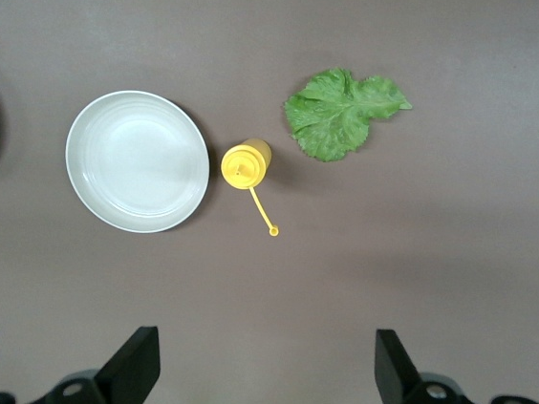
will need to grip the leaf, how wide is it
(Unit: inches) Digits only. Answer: 5.6
